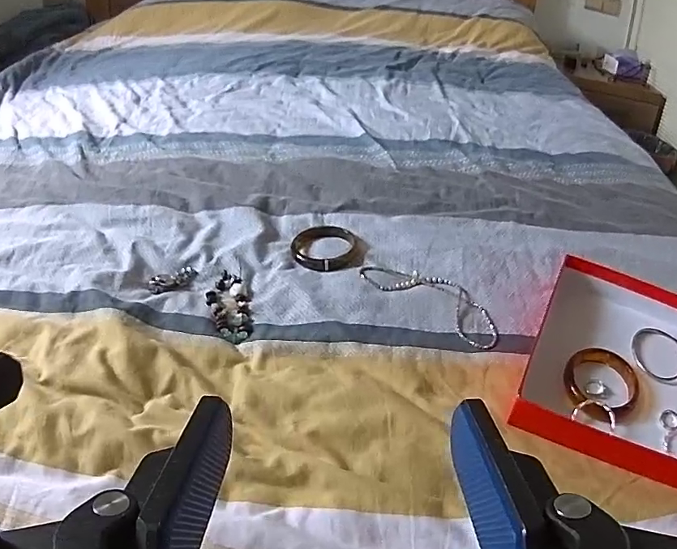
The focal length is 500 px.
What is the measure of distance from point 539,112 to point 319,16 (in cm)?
81.4

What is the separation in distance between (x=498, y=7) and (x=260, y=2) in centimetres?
80.1

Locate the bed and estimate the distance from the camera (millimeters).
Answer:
(85,180), 676 millimeters

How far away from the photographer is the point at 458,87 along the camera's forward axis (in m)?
1.048

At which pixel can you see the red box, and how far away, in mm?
[541, 384], 403 mm

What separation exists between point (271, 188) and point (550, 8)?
5.772 ft

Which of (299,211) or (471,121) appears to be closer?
(299,211)

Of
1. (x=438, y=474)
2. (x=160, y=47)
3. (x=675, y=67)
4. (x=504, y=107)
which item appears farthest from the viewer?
(x=675, y=67)

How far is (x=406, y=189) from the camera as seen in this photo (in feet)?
2.114

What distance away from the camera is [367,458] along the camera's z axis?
35.2 cm

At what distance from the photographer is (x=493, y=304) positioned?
0.481 metres

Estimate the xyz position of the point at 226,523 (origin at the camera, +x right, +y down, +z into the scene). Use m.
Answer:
(-0.074, 0.164, 0.295)

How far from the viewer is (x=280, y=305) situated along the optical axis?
477mm

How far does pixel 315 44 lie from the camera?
1264mm

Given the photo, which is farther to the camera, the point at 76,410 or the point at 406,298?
the point at 406,298

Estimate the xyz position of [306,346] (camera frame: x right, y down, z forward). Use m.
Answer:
(-0.029, 0.064, 0.438)

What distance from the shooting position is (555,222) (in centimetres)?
59.6

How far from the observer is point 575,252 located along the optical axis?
0.544 m

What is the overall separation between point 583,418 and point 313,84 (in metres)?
0.860
